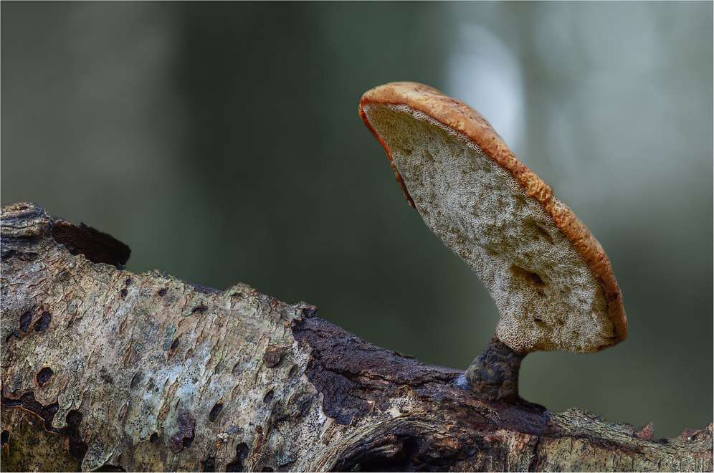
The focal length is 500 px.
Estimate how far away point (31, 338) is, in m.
0.076
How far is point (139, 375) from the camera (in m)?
0.075
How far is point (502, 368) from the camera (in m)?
0.081
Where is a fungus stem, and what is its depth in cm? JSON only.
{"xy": [496, 373], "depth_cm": 8.1}
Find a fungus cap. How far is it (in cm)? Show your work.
Position in the image: (499, 222)
Edges: (383, 87), (606, 347)
Apparent span = √((606 − 383)² + (347 − 87)²) = 343 px
Physical span ≈ 4.6 cm
Depth = focal length × physical span / apparent span = 500 × 4.6 / 343 = 6.7 cm
